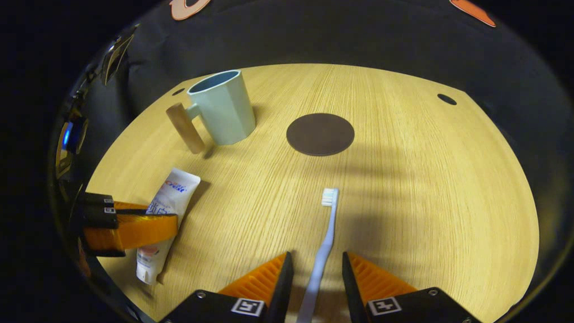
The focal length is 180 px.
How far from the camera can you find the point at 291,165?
0.660 ft

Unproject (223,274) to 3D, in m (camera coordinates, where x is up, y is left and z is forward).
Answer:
(-0.114, 0.065, 0.128)

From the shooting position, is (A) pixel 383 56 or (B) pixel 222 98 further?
(A) pixel 383 56

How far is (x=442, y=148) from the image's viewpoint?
0.597 feet

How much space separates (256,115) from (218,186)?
0.150 metres

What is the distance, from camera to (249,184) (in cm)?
19.3

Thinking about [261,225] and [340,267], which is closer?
[340,267]

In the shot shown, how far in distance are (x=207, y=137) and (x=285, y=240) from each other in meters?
0.217

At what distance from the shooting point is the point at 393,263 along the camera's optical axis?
0.357 ft

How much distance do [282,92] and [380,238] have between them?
324 mm

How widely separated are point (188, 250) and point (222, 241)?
47 mm

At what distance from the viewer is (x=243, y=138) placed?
0.246m

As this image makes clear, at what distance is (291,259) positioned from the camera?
12.7 centimetres

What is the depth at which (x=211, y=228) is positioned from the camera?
0.163 m

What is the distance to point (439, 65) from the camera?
28.9cm

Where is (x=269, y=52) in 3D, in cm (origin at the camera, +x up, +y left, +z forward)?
(39.8, 7.2, 47.7)

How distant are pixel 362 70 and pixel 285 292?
0.523 meters

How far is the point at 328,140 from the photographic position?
0.720 feet

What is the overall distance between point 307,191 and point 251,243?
80 mm

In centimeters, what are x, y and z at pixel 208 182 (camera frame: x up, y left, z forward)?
(-2.6, 9.7, 20.6)

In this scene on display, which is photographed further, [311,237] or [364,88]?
[364,88]

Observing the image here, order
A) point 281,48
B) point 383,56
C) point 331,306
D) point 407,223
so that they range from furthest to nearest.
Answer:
point 281,48 > point 383,56 > point 407,223 > point 331,306

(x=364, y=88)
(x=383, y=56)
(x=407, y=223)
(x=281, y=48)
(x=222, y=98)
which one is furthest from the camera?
(x=281, y=48)
